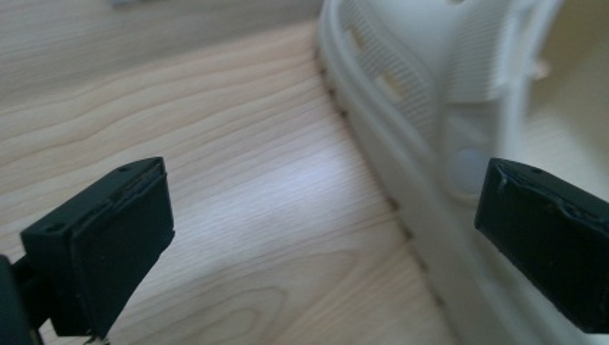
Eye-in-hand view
camera to point <366, 92> distance pls
[millimeters] Roughly is fine. Number only.

158

Not the pixel distance, the real one: how far is point <382, 115> from point <322, 147>, in millimeters? Roughly is fine. Number only.

37

Let me know whether point <513, 120> is farther from the camera than 50 mm. Yes or no?

yes

Give me the range from the camera to point <356, 125>. [millimeters] Roughly is fine. Number only.

172

